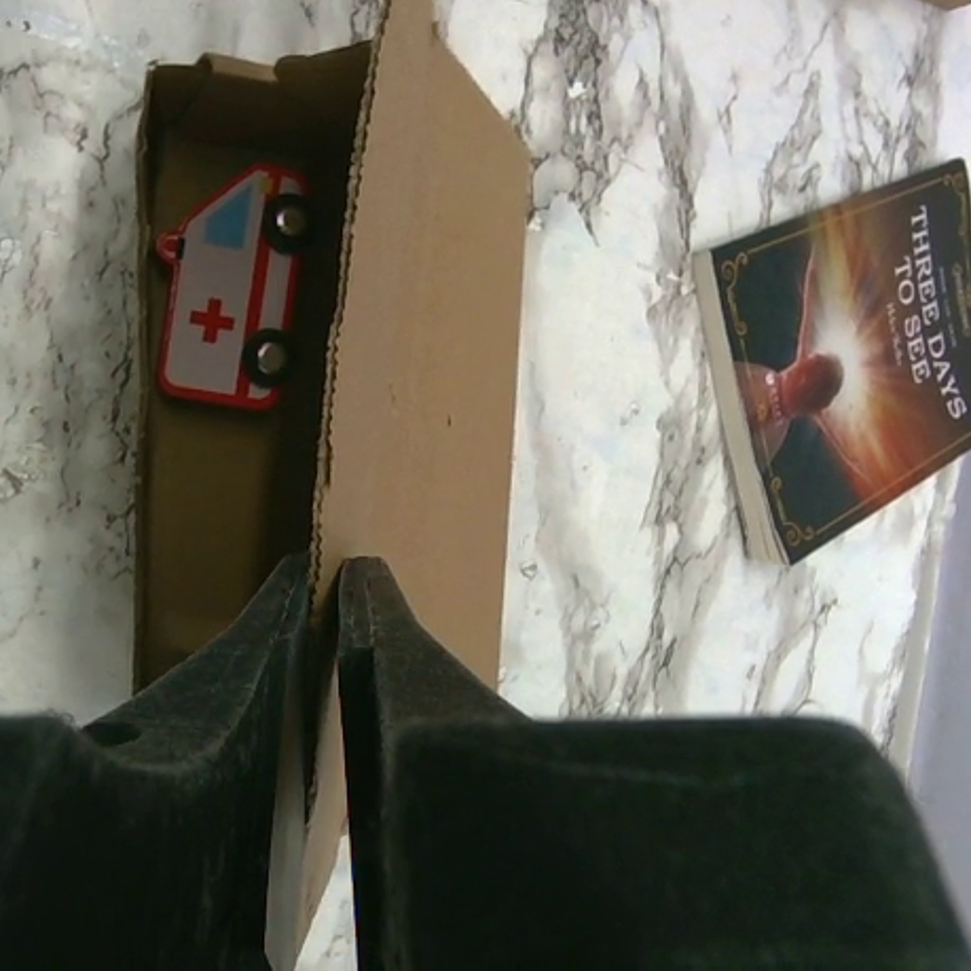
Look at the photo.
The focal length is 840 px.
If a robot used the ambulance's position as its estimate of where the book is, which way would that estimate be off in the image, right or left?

Left.

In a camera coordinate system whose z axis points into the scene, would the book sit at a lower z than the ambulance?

No.

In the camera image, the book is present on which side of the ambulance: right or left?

Right.

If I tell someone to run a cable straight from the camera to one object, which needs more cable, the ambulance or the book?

The book.

